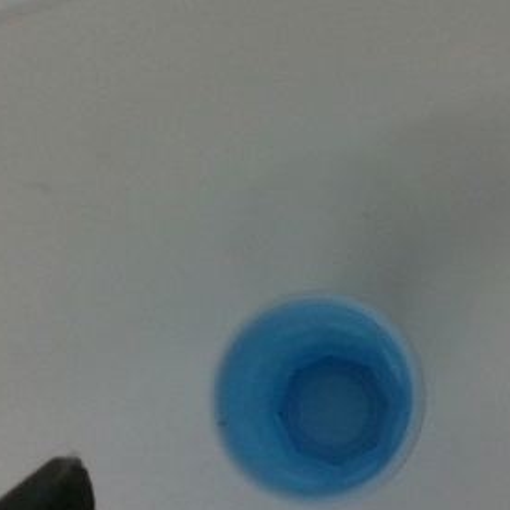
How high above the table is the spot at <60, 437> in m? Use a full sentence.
Relative to the table, the height of the spot at <60, 437> is 0.000 m.
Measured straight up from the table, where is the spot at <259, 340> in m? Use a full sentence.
Relative to the table, the height of the spot at <259, 340> is 0.070 m.
